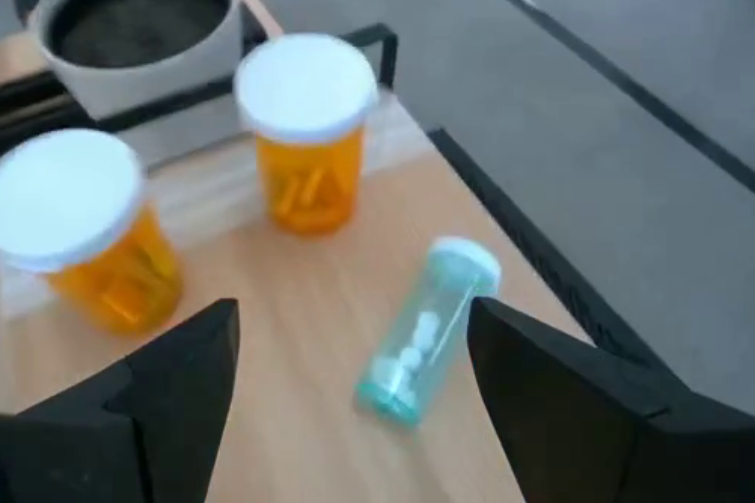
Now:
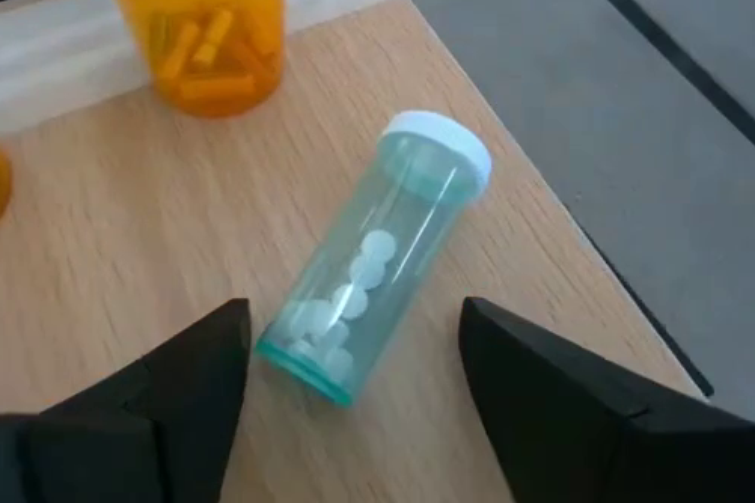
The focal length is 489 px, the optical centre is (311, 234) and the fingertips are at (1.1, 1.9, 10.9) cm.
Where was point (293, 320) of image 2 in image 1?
[375, 370]
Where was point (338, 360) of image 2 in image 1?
[406, 396]
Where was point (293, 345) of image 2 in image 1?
[376, 387]
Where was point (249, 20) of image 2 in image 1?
[334, 174]
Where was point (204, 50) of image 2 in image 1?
[305, 194]
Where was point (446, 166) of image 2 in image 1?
[471, 271]
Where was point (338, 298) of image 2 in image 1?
[403, 357]
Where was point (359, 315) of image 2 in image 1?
[418, 368]
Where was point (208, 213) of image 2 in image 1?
[311, 301]
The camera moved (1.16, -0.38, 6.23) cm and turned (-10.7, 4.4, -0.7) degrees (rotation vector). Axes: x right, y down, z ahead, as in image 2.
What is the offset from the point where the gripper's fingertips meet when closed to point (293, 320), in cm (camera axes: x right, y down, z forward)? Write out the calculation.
In image 1: (375, 370)
Lens distortion: small
Without the rotation = (375, 370) rotated by (10.7, -4.4, 0.7) degrees = (334, 275)
Parallax in y = 275 - 320 = -45 px
Pixels from centre = 275 - 234 = 41 px
Depth = (focal length × move down - pixels from centre × move ahead) / parallax = (489 × (-0.38) - 41 × 6.23) / (-45) = (-185.82 - 255.43) / (-45) = -441.25 / (-45) = 9.8 cm
Right of the camera = (x - centre x) × depth / focal length = (293 - 311) × 9.8 / 489 = -0.4 cm
Down from the camera = (y - centre y) × depth / focal length = (320 - 234) × 9.8 / 489 = 1.7 cm
Offset = (right, down, depth) - fingertips = (-0.4, 1.7, 9.8) - (1.1, 1.9, 10.9) = (-1.5, -0.2, -1.1) cm
Between the fingers? yes
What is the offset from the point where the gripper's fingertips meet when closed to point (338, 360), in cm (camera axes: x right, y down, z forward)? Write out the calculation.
In image 1: (406, 396)
Lens distortion: small
Without the rotation = (406, 396) rotated by (10.7, -4.4, 0.7) degrees = (363, 299)
Parallax in y = 299 - 360 = -61 px
Pixels from centre = 299 - 234 = 65 px
Depth = (focal length × move down - pixels from centre × move ahead) / parallax = (489 × (-0.38) - 65 × 6.23) / (-61) = (-185.82 - 404.95) / (-61) = -590.77 / (-61) = 9.7 cm
Right of the camera = (x - centre x) × depth / focal length = (338 - 311) × 9.7 / 489 = 0.5 cm
Down from the camera = (y - centre y) × depth / focal length = (360 - 234) × 9.7 / 489 = 2.5 cm
Offset = (right, down, depth) - fingertips = (0.5, 2.5, 9.7) - (1.1, 1.9, 10.9) = (-0.6, 0.6, -1.2) cm
Between the fingers? yes
